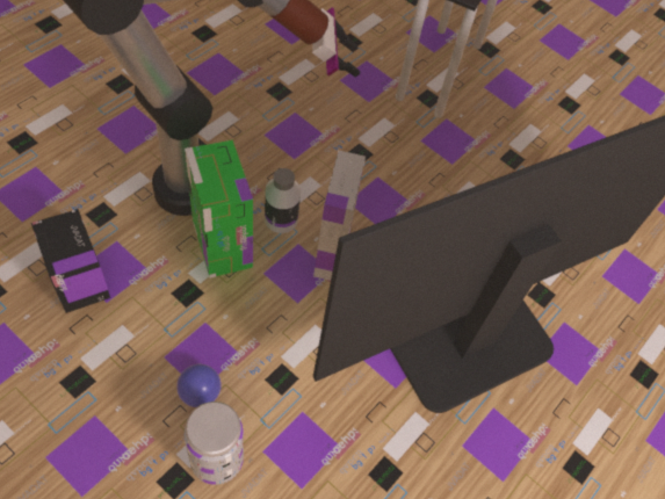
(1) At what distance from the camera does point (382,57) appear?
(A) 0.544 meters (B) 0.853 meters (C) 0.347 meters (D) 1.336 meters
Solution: D
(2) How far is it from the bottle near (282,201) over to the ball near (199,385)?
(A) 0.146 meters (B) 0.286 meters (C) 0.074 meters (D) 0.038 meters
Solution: B
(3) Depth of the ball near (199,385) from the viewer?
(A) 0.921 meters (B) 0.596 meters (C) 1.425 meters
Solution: A
